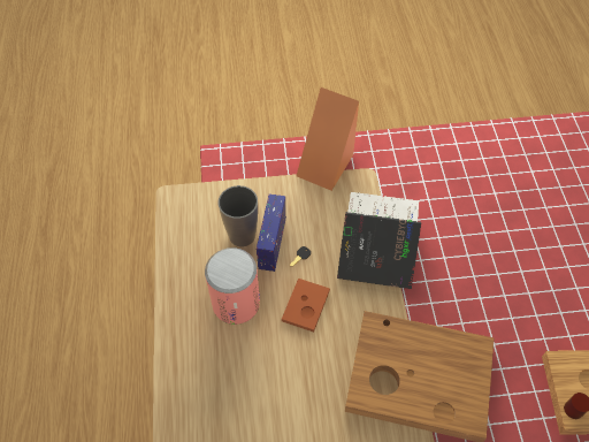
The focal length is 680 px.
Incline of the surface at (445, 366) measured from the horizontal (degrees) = 0°
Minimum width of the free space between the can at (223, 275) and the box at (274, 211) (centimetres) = 3cm
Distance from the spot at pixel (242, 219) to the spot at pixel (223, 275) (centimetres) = 11cm
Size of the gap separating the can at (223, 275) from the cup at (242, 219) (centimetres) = 6cm
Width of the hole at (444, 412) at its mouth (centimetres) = 3cm
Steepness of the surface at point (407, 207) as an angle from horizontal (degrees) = 0°
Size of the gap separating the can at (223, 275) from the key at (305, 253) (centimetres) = 7cm
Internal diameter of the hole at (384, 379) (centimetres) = 4cm
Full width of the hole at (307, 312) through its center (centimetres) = 2cm
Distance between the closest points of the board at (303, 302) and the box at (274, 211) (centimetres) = 4cm
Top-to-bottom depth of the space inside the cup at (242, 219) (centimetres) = 9cm
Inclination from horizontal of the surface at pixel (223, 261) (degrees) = 0°
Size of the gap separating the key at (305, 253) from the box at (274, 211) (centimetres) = 2cm
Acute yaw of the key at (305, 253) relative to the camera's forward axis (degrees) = 43°
